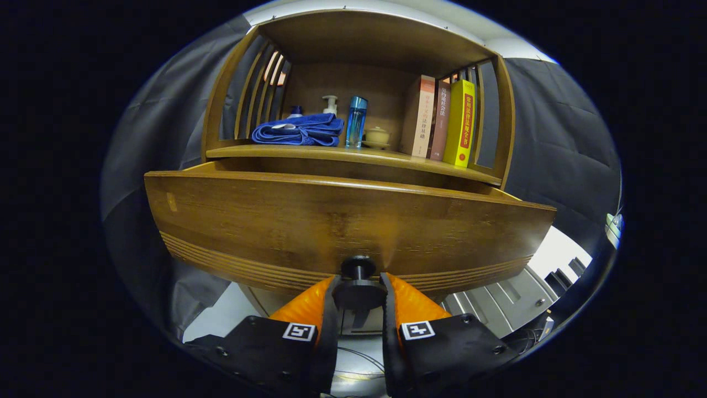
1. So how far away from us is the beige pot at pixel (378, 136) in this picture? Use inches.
Looks like 19.1 inches.
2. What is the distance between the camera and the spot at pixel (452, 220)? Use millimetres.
About 133 millimetres from the camera.
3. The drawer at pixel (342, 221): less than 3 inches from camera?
no
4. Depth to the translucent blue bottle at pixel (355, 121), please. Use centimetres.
48.9 centimetres or so.
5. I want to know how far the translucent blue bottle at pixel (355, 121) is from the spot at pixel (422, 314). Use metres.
Roughly 0.549 metres.
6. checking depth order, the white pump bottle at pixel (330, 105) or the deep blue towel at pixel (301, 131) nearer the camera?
The deep blue towel is closest.
